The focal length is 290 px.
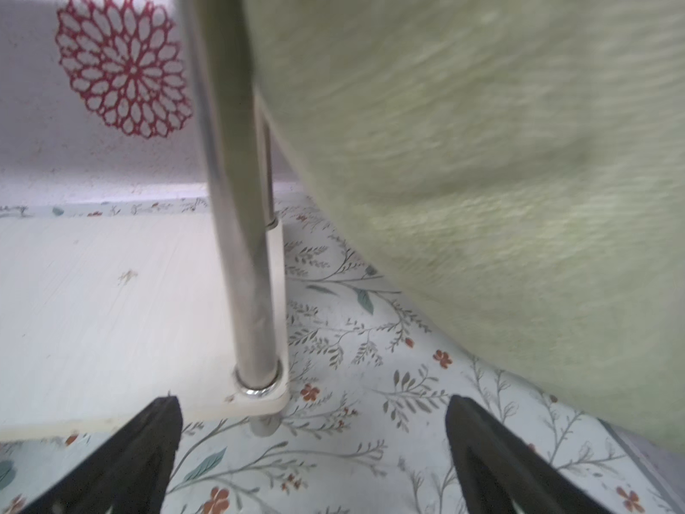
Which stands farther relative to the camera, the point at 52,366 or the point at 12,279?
the point at 12,279

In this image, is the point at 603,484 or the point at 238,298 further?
the point at 603,484

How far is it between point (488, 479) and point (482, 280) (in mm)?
54

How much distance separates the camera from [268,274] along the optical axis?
0.422ft

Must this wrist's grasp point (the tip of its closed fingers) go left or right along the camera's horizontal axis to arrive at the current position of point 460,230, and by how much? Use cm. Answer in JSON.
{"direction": "right", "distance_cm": 4.3}

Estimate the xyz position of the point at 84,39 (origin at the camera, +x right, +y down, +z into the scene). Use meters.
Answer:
(-0.331, -0.260, 0.330)

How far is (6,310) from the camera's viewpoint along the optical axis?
7.29 inches

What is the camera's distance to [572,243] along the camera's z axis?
0.090 m

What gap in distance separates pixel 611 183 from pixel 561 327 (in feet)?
0.216

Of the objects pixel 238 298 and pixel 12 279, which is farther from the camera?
pixel 12 279

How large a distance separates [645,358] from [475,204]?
131 millimetres

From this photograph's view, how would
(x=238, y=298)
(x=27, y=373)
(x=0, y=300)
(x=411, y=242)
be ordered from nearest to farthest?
1. (x=411, y=242)
2. (x=238, y=298)
3. (x=27, y=373)
4. (x=0, y=300)

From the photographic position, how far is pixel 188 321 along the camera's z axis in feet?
0.657

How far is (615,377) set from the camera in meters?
0.157

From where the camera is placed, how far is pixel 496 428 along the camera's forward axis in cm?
8.2

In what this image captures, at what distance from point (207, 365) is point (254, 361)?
4.7 cm

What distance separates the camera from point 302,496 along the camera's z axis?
192 mm

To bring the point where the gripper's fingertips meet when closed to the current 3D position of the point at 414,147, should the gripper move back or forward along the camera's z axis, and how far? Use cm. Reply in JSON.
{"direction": "back", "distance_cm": 2.9}

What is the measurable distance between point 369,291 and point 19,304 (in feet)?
1.007

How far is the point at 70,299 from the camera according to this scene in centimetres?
19.9

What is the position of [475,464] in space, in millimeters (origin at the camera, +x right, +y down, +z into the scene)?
(38, 56, 89)

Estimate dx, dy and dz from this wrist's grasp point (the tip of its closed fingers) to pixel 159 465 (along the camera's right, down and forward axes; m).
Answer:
(-0.045, 0.008, -0.015)

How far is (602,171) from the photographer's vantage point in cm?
7.2

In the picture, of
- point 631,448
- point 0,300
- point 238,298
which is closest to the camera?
point 238,298

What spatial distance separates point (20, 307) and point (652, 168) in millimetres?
335

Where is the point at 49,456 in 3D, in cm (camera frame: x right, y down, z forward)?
(-20.6, 13.1, 18.2)

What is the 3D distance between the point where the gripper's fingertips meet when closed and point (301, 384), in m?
0.162
